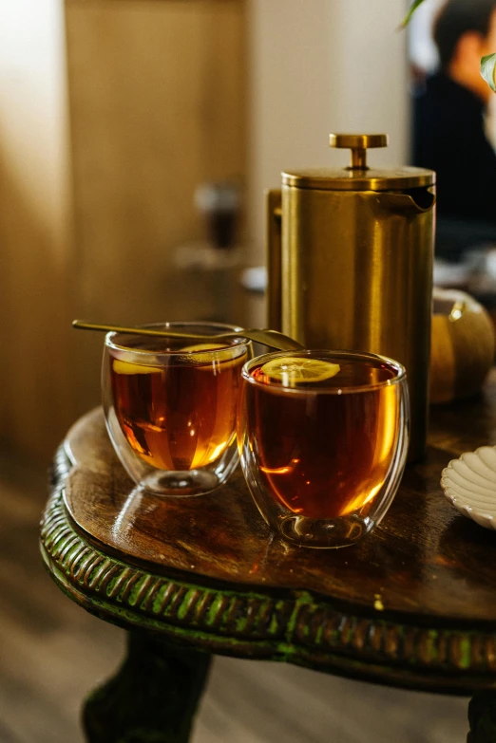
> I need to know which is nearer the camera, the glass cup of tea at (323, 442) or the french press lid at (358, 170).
The glass cup of tea.
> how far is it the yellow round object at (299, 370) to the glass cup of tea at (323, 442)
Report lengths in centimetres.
Approximately 4.8 centimeters.
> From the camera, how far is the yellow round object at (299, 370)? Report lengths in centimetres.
Approximately 76.0 centimeters.
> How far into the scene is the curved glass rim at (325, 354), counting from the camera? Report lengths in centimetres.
Approximately 78.4 centimeters.
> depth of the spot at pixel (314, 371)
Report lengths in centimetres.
Approximately 76.0 centimeters.
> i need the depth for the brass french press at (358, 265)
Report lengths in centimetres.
Approximately 83.4 centimeters.
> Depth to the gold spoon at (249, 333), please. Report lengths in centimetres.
Approximately 83.7 centimeters.
